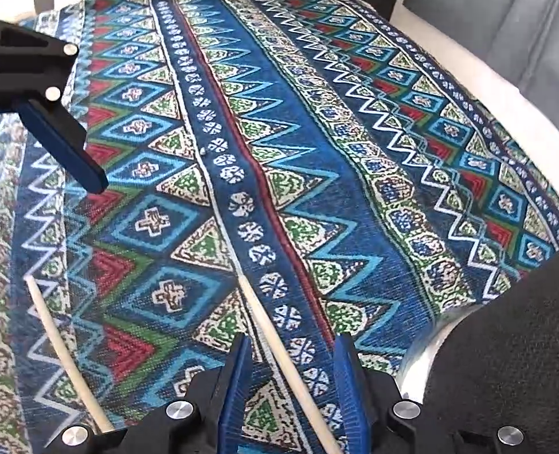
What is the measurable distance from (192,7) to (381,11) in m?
0.308

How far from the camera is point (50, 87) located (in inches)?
4.74

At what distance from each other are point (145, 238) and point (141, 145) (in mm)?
61

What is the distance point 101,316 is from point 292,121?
0.151 meters

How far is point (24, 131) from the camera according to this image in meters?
0.178

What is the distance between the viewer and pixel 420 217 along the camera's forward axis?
7.11 inches

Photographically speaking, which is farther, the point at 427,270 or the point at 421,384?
the point at 427,270

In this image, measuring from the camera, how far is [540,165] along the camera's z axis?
12.36 inches

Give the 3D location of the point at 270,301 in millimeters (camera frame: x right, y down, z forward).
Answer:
(-4, 30, 140)

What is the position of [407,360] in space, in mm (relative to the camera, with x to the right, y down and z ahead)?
(51, 53, 126)

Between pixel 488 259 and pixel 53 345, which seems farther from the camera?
pixel 488 259

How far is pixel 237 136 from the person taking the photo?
0.638ft

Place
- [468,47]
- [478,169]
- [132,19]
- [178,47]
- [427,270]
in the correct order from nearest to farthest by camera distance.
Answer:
[427,270], [478,169], [178,47], [132,19], [468,47]

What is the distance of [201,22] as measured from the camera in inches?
11.05

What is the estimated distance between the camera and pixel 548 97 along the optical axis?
28.3 cm

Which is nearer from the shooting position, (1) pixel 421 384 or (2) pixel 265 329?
(1) pixel 421 384

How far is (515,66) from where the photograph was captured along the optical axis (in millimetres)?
311

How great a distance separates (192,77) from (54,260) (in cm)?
15.3

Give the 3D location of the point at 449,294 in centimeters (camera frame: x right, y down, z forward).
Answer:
(8.3, 3.2, 15.5)

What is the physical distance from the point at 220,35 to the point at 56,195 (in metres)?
0.196

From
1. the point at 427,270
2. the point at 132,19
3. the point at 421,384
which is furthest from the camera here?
the point at 132,19

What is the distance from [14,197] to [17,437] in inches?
4.77

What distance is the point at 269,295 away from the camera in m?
0.142
